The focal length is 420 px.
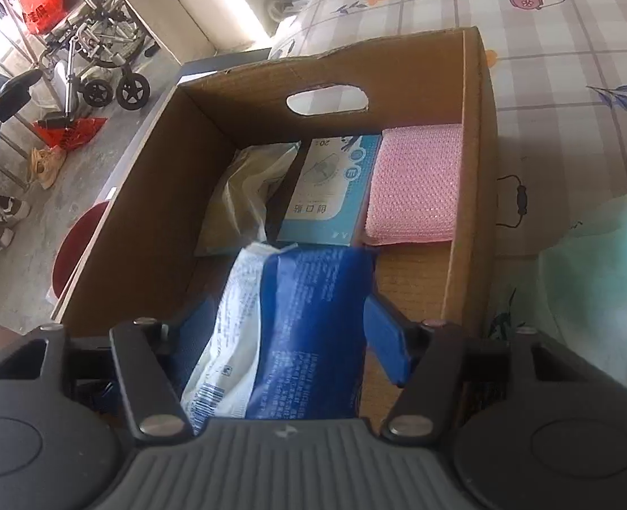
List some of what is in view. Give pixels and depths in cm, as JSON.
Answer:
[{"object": "checked bed cover", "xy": [592, 45], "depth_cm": 33.2}]

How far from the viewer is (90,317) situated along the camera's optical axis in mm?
313

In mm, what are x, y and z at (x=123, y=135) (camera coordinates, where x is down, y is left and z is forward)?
(-510, 832, 1676)

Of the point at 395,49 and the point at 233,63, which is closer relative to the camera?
the point at 395,49

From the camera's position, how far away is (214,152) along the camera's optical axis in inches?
16.58

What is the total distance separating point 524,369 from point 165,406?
0.214ft

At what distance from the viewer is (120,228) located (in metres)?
0.34

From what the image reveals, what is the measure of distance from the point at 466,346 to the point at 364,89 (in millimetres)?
297

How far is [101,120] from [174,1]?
74.8cm

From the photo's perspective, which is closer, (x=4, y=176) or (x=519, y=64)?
(x=519, y=64)

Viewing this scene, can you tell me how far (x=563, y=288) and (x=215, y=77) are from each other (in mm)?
341

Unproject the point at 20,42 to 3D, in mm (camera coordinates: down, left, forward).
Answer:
(-1169, 1673, 1766)

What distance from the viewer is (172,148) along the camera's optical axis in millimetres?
378

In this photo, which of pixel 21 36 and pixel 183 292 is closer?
pixel 183 292

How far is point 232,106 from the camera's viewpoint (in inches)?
15.73

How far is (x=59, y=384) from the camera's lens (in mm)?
65

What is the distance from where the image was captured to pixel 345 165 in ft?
1.22

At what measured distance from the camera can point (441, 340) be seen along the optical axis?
9.0 centimetres
